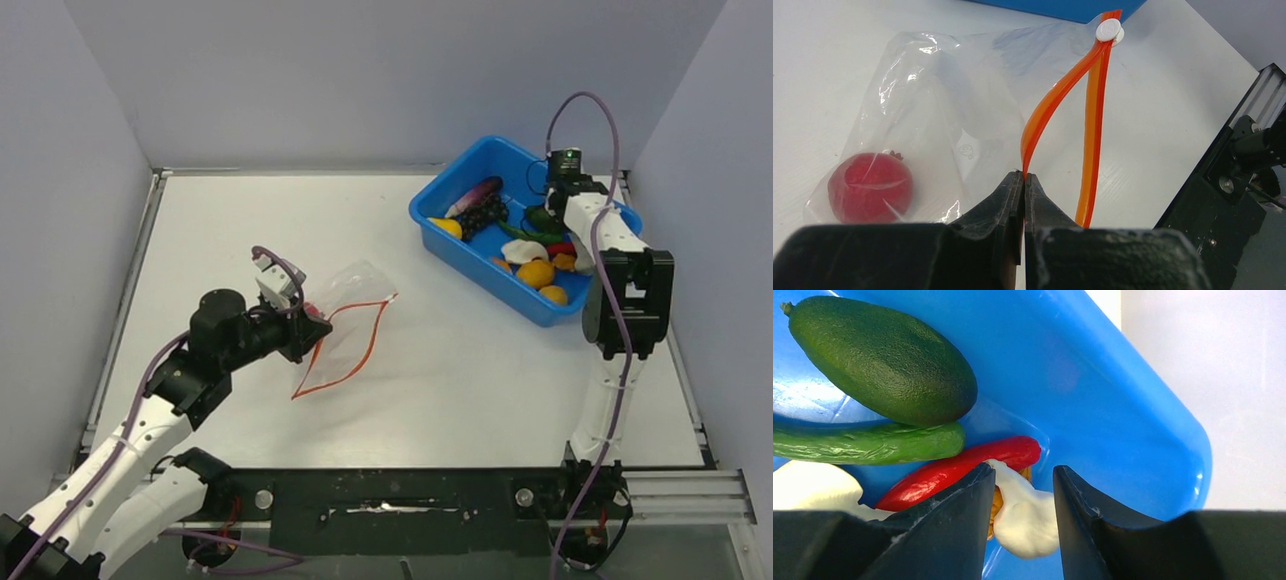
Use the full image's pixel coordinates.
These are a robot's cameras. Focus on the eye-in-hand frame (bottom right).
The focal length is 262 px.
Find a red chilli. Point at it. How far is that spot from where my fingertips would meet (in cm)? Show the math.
Where the fingertips would meet: at (1023, 465), depth ~ 14.9 cm
Red chilli: at (961, 466), depth ~ 18.4 cm
Ahead = object depth - fingertip depth = 18.4 - 14.9 = 3.5 cm
Right of the fingertips ~ -4.4 cm
Down from the fingertips ~ 0.4 cm
Distance = sqrt(ahead**2 + right**2 + down**2) = sqrt(3.5**2 + (-4.4)**2 + 0.4**2) = 5.6 cm
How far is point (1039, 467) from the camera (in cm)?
24.9
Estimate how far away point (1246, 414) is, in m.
0.229
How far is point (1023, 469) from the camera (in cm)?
21.0
